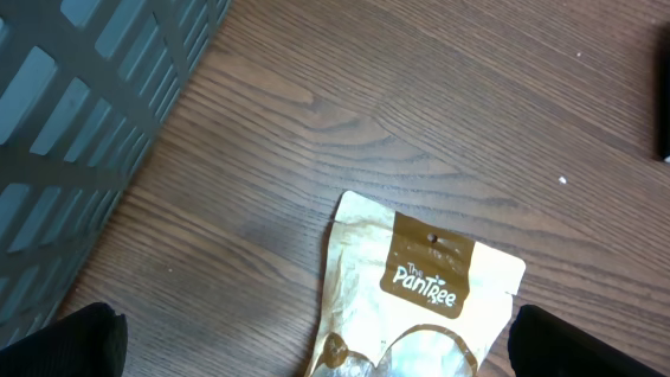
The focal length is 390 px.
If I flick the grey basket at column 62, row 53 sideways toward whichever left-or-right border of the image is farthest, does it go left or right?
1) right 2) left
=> 1) right
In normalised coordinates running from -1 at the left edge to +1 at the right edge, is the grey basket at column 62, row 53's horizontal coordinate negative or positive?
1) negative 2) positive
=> 1) negative
